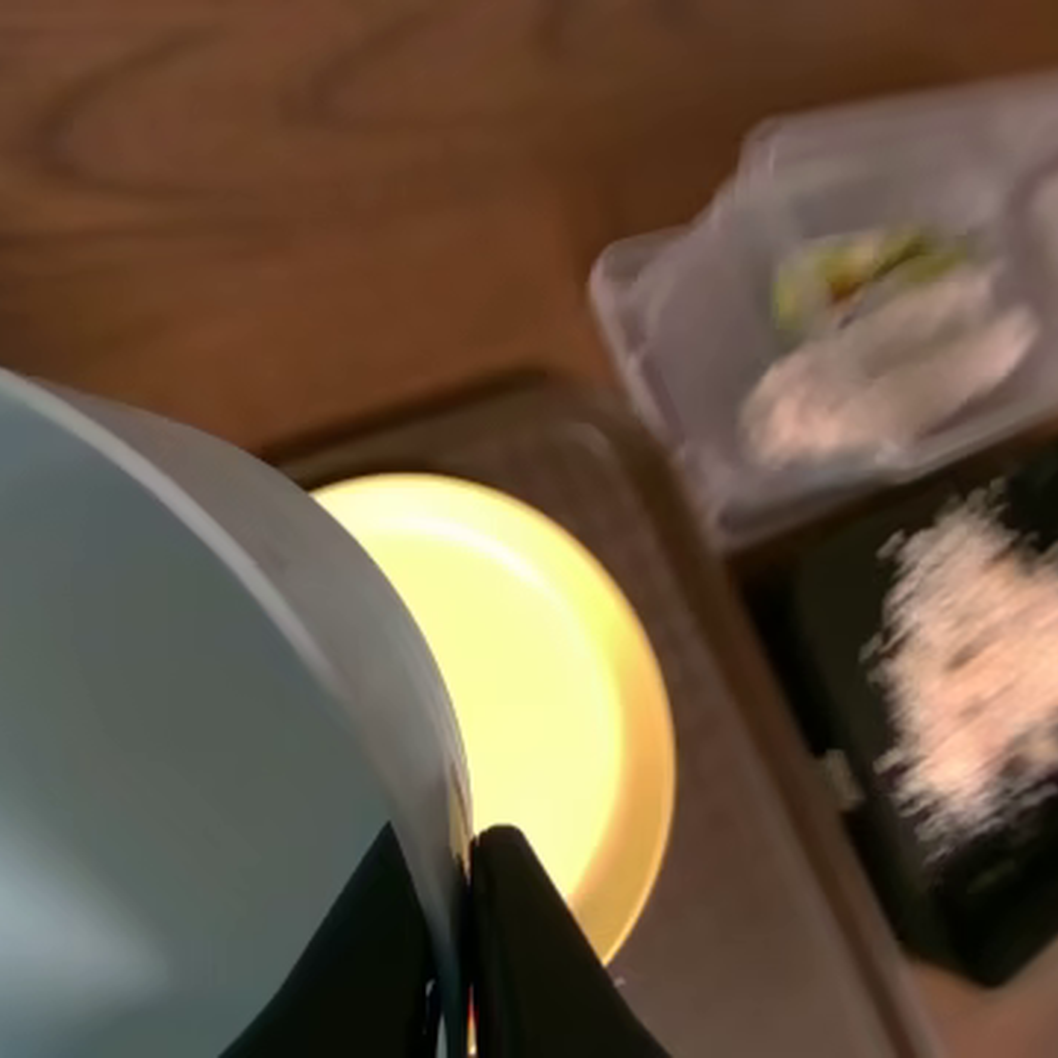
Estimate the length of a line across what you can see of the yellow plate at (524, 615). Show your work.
True size ≈ 16.6 cm
Opposite edges: (437, 477), (643, 903)
Apparent size = sqrt((643 - 437)^2 + (903 - 477)^2) = 473 px
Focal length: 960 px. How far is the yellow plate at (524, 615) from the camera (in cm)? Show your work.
Distance = focal length * true size / apparent size = 960 * 16.6 / 473 = 33.7 cm
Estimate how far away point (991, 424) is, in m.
0.480
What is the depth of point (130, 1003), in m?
0.135
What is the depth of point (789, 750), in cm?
38.2
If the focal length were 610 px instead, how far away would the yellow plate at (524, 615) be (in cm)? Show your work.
Distance = focal length * true size / apparent size = 610 * 16.6 / 473 = 21.4 cm
